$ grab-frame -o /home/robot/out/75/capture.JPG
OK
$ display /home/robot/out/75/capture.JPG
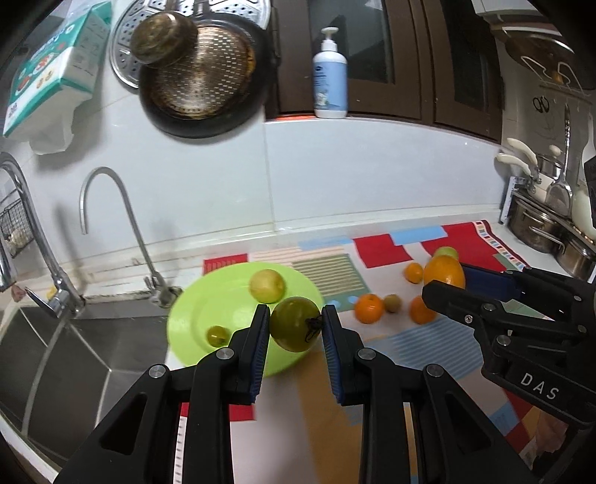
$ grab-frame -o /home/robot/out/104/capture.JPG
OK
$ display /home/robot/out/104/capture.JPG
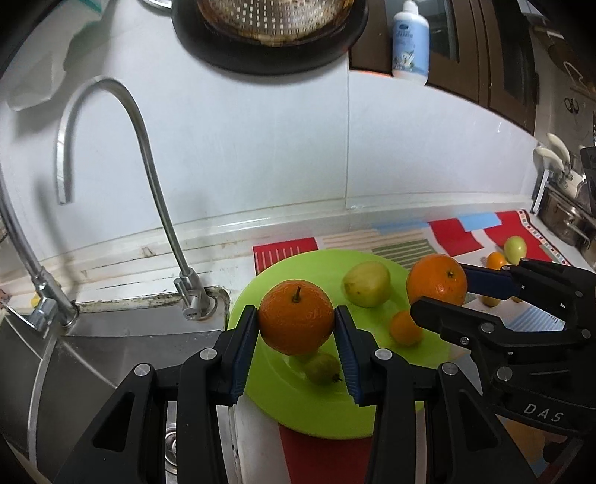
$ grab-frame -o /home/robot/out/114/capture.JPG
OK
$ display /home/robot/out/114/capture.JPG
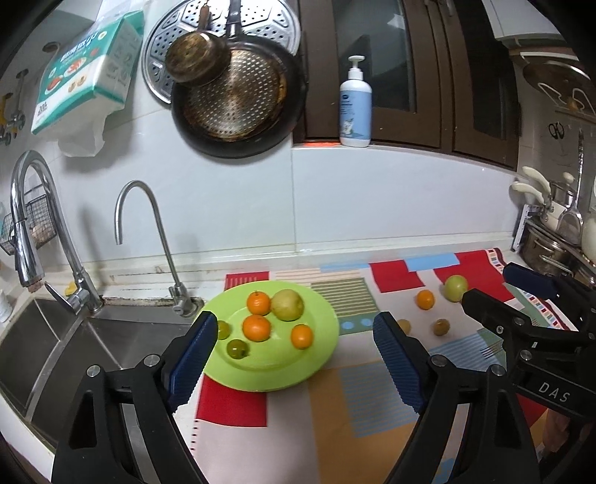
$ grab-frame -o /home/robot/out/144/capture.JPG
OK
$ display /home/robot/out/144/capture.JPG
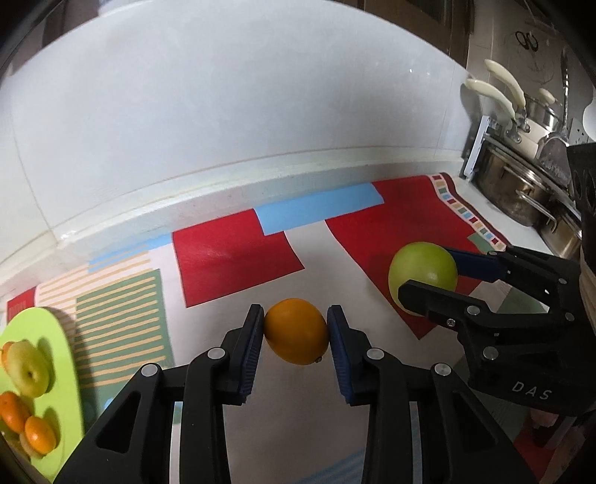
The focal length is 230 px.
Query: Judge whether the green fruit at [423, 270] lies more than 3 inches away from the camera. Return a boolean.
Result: True
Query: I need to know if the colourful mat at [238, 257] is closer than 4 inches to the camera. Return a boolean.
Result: False
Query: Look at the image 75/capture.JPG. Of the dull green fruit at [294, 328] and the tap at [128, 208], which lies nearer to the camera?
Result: The dull green fruit
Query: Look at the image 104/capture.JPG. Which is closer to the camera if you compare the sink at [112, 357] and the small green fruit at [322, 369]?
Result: The small green fruit
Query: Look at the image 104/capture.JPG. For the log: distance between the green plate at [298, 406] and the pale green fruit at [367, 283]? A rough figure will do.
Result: Approximately 5 inches
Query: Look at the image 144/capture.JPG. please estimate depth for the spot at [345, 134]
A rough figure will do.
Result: Approximately 10 inches
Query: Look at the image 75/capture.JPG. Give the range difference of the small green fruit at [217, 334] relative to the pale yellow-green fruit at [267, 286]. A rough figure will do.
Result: Approximately -2 inches
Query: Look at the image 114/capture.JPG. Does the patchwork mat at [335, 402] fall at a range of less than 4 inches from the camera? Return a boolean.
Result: False
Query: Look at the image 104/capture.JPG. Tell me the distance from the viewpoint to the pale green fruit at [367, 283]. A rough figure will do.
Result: Approximately 8 inches
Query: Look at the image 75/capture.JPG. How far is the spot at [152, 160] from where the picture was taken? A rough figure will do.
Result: Approximately 13 inches
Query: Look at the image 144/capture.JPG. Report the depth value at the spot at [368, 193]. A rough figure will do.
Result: Approximately 11 inches
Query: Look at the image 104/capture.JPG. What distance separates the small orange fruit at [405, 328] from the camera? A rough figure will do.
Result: Approximately 7 inches
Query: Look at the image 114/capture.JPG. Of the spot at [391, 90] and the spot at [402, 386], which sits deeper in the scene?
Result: The spot at [391, 90]
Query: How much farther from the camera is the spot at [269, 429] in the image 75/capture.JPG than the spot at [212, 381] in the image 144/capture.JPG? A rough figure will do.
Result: 4 inches
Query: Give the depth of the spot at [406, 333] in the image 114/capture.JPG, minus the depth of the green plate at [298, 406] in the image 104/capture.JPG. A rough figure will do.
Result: 6 inches
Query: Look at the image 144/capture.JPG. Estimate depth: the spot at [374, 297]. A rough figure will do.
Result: Approximately 7 inches
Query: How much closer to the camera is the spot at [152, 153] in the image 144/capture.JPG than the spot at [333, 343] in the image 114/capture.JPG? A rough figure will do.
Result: 5 inches
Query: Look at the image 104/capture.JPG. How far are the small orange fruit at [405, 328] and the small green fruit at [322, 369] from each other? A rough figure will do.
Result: Approximately 3 inches
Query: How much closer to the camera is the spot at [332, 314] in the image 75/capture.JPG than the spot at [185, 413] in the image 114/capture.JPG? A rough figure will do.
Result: 4 inches
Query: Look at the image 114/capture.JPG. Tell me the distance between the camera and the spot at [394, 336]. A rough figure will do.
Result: Approximately 4 inches
